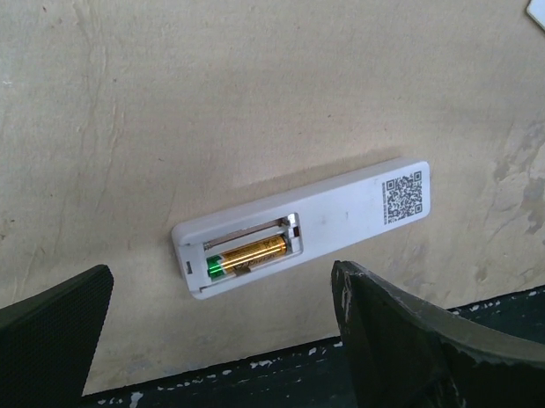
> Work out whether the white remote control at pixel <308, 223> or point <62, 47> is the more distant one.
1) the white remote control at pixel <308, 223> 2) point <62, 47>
1)
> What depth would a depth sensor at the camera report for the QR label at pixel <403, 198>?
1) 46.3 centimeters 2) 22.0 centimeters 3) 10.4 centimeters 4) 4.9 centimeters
2)
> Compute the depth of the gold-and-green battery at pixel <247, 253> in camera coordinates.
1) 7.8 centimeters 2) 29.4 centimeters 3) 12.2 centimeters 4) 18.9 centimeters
4)
